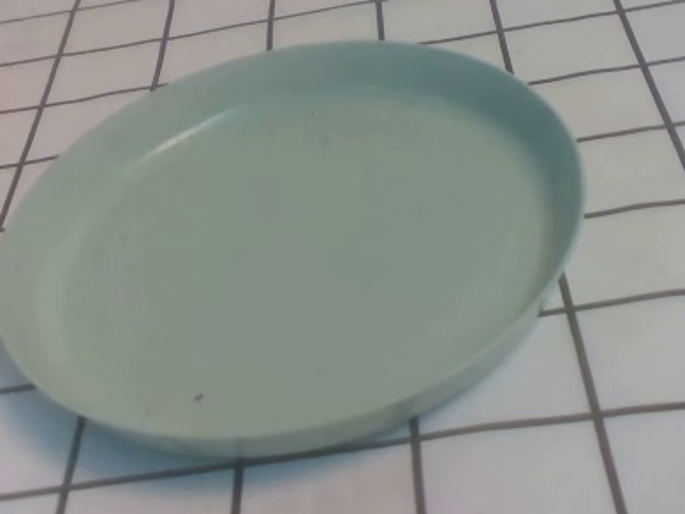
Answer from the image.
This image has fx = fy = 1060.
The blue-green plate seen at x=284, y=240 appears at a camera distance of 14.8 inches.
The camera sees pixel x=358, y=361 at a depth of 12.9 inches.
The 3D distance between pixel x=358, y=361 and the blue-green plate seen at x=284, y=240 comes to 2.6 inches.
The range from the camera to pixel x=492, y=490 is 11.3 inches.
The distance separating pixel x=527, y=504 and pixel x=340, y=136 is roughly 7.0 inches.
